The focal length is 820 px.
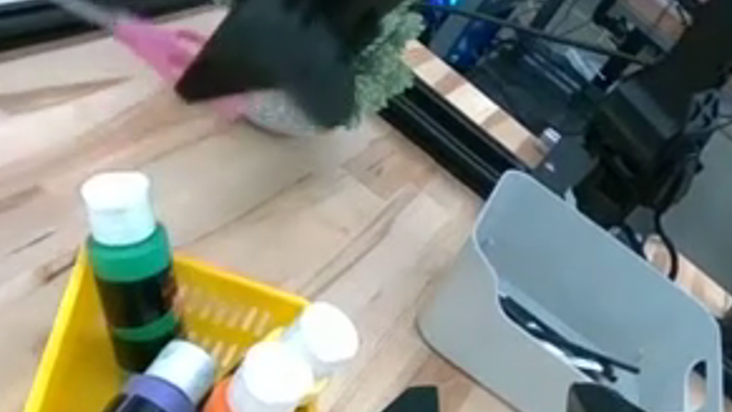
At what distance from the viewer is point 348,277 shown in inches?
21.19

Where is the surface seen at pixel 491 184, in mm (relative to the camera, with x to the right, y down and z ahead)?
(111, -18, 707)

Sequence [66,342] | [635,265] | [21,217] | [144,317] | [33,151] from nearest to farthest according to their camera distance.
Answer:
[66,342]
[144,317]
[21,217]
[33,151]
[635,265]

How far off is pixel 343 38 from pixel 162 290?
0.133 metres

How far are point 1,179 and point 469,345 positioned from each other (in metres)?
0.283

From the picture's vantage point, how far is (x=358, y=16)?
369mm

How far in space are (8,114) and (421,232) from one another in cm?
28.7

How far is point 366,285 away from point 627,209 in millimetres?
254

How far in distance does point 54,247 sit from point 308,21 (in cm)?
20.4

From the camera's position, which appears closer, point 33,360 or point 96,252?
point 96,252

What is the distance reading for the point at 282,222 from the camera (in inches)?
21.60

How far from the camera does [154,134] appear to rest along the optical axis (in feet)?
1.807

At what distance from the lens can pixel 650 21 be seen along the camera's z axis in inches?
73.66

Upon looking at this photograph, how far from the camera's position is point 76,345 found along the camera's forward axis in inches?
14.41

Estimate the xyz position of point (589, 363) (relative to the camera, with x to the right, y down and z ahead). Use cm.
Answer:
(16.4, 11.5, 57.5)

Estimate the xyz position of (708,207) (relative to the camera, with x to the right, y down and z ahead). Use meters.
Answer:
(1.465, 0.004, 3.374)

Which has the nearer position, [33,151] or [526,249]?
[33,151]

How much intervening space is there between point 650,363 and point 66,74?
1.483ft

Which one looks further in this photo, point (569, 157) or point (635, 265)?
point (569, 157)

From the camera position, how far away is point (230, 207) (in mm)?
533

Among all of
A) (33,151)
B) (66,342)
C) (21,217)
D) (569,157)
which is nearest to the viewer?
(66,342)

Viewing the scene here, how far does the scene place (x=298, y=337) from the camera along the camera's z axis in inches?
12.87

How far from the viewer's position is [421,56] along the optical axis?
34.63 inches
